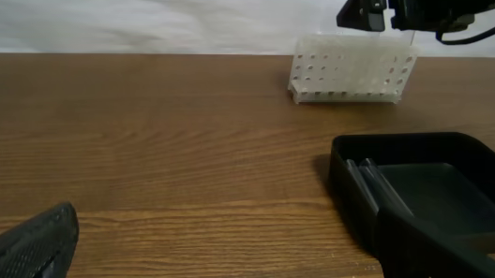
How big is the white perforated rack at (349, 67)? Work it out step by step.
True size ~ 18.9 cm
Edges: (292, 68), (412, 68)
Apparent size = 412 - 292 = 120 px
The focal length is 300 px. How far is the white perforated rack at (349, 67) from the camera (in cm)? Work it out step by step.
Depth = focal length * true size / apparent size = 300 * 18.9 / 120 = 47.2 cm
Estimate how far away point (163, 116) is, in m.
0.426
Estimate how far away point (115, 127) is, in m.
0.398
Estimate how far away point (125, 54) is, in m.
0.597
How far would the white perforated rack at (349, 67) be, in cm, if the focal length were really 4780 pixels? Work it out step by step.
Depth = focal length * true size / apparent size = 4780 * 18.9 / 120 = 752.9 cm
